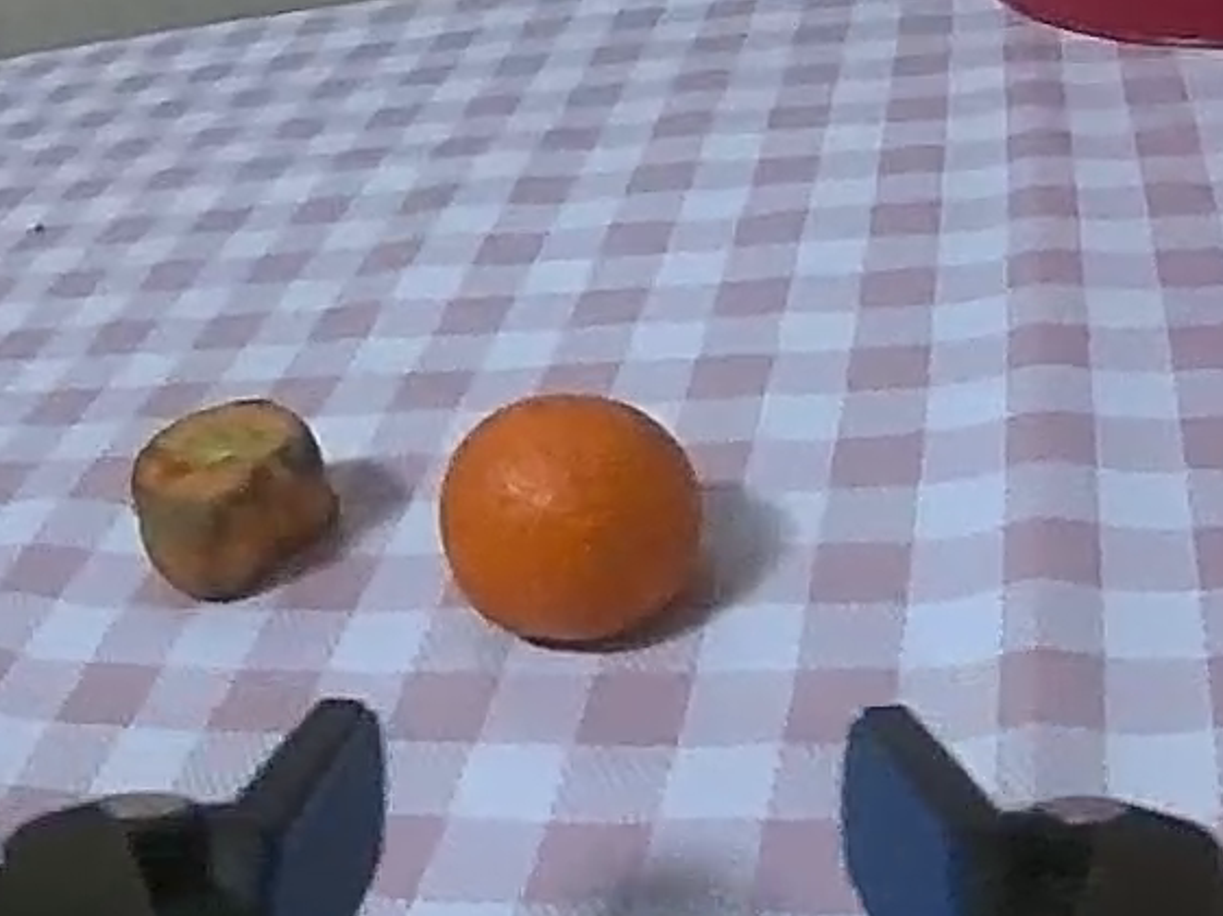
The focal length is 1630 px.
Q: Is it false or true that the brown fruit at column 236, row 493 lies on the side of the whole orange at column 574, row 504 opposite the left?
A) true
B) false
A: B)
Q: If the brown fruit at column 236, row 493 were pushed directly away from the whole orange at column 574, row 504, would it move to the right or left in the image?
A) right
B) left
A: B)
